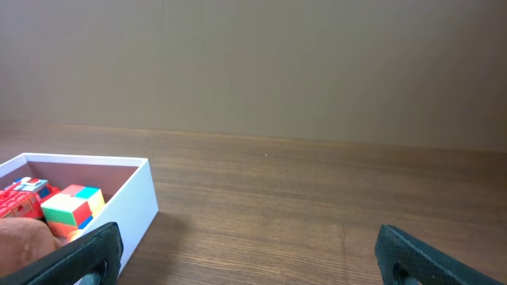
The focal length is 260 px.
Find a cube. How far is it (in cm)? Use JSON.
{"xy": [66, 209], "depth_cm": 31.6}
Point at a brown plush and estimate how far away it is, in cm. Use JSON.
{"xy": [28, 241], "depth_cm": 24.8}
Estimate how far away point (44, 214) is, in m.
0.324
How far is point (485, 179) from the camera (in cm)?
46.9
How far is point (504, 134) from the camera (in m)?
0.543
